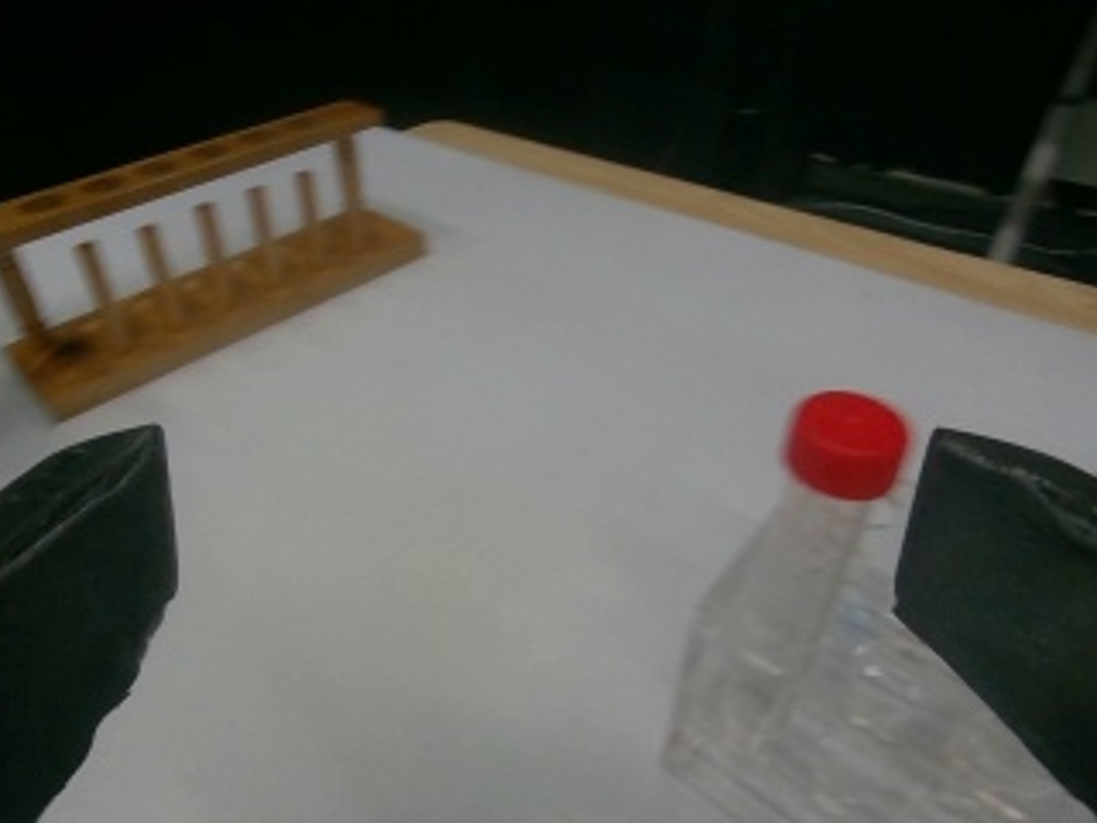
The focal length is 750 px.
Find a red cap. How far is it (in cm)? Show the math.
Location: (851, 433)
Edge pixels: (831, 495), (861, 397)
Span in pixels = √((861 - 831)² + (495 - 397)²) = 102 px
Actual span ≈ 2.0 cm
Depth = focal length · actual span / span in pixels = 750 · 2.0 / 102 = 14.7 cm
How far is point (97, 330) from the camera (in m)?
0.397
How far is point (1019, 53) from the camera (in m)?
1.705
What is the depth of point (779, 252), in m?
0.457
